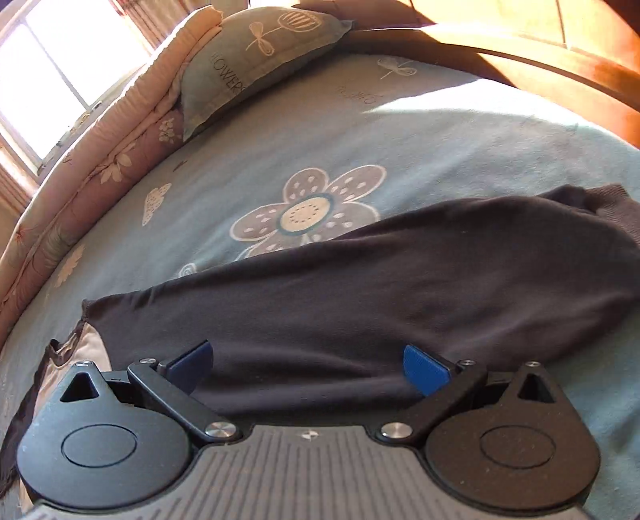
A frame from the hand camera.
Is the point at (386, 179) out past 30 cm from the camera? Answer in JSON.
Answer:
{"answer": false}
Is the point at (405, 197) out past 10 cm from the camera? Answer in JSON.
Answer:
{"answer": true}
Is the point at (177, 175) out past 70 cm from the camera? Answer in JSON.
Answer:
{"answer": false}
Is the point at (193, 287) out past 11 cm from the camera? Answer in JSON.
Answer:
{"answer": true}
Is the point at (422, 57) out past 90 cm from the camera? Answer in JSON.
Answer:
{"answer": false}
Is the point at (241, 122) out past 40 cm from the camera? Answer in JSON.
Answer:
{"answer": true}
